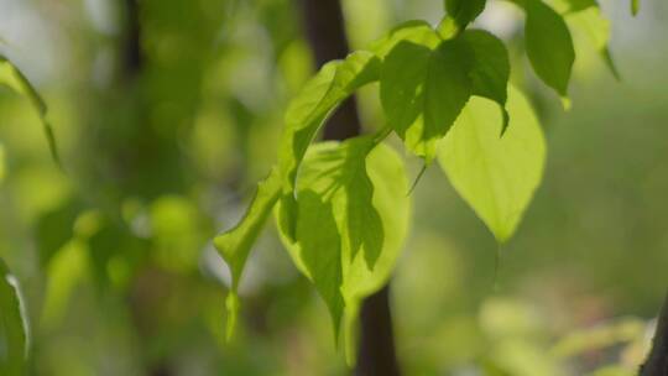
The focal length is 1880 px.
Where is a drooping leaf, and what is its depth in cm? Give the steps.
Location: (348, 224)
Edge pixels: (350, 360), (358, 137)
Span in pixels = √((358 − 350)² + (360 − 137)²) = 223 px
Actual span ≈ 8.8 cm
Distance = focal length × actual span / span in pixels = 1880 × 8.8 / 223 = 74.2 cm
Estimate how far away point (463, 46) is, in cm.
71.6
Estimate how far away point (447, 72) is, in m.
0.711
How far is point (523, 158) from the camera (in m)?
0.782
